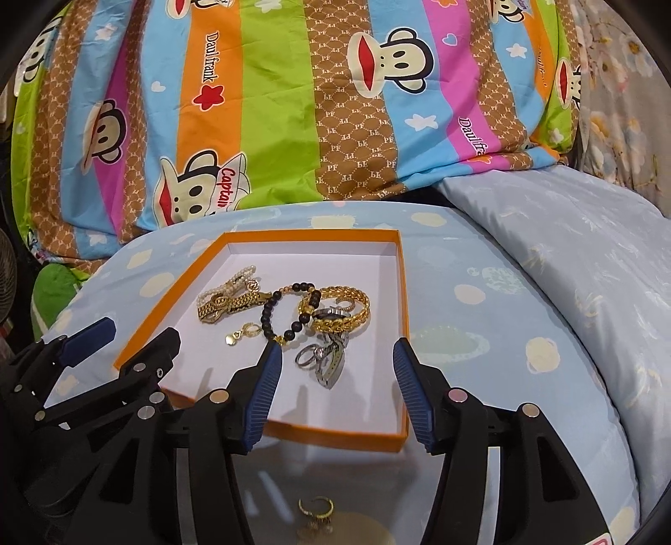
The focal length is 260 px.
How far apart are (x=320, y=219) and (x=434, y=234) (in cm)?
15.9

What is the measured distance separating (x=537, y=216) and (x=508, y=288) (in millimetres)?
141

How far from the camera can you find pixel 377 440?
0.11 meters

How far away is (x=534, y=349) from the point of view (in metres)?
0.16

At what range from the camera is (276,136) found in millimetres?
413

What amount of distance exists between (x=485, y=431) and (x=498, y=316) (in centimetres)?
16.7

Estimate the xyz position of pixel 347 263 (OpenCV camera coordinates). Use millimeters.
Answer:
(10, -20, 271)

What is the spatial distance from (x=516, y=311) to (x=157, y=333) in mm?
322

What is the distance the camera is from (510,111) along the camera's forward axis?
16.78 inches

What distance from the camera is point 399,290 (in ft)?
0.73

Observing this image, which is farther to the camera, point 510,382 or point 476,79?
point 476,79

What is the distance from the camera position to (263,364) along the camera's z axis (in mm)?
95

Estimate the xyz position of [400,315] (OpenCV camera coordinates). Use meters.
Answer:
(0.048, 0.025, 0.194)

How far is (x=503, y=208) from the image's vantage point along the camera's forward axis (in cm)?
29.0

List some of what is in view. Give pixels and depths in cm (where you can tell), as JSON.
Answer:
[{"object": "gold ring", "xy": [315, 505]}, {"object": "silver rings", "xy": [315, 349]}, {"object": "pale blue pillow", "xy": [566, 252]}, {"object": "box", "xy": [139, 331], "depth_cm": 16.7}]

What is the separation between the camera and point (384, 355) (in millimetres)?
177

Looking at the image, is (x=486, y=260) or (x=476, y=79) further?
(x=476, y=79)

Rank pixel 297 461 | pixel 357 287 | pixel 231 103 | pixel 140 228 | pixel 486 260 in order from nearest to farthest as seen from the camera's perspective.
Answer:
pixel 297 461, pixel 357 287, pixel 486 260, pixel 231 103, pixel 140 228
